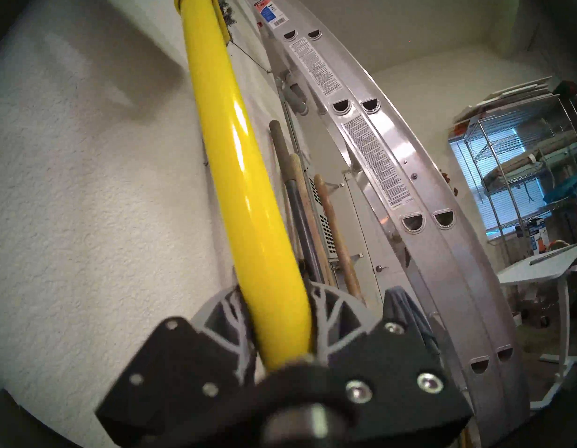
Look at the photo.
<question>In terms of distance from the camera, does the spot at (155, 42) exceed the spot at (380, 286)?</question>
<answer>no</answer>
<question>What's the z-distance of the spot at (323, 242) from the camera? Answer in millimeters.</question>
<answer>577</answer>
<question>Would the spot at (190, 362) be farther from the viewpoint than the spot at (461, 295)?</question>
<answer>no</answer>
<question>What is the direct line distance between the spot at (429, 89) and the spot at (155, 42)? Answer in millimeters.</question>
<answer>3168</answer>
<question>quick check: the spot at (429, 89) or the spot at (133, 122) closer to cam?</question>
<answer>spot at (133, 122)</answer>
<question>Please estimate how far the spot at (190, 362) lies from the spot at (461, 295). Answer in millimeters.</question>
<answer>490</answer>
